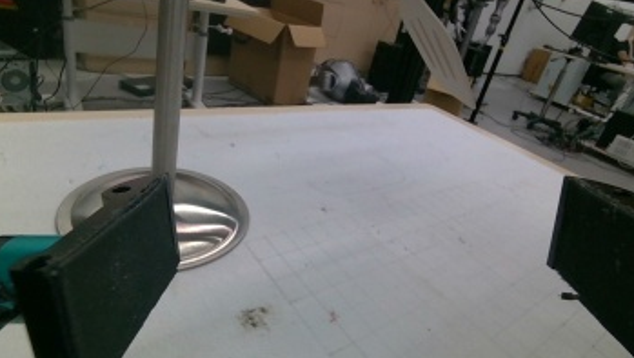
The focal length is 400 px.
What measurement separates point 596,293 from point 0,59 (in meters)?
1.78

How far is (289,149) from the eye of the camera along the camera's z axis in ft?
1.68

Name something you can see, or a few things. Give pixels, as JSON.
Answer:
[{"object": "spatula blade", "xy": [429, 33]}]

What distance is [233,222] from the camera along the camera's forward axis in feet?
1.14

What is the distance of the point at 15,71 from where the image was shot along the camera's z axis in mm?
1411

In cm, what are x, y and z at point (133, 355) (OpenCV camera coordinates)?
(-10.3, 9.9, 22.5)

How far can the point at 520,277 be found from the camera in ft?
1.24

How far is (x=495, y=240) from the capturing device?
42.6 cm

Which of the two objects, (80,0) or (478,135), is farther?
(80,0)

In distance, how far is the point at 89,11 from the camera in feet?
5.95

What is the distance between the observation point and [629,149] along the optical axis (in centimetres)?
314.9

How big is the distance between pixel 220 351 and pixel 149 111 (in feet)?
1.25

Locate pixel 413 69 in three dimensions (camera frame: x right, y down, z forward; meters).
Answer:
(0.437, -0.495, 1.768)

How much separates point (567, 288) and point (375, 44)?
11.291 feet

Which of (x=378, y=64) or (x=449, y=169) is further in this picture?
(x=378, y=64)

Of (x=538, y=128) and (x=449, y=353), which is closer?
(x=449, y=353)

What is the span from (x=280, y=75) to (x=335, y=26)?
106.9 centimetres

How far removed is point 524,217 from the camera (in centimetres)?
49.8
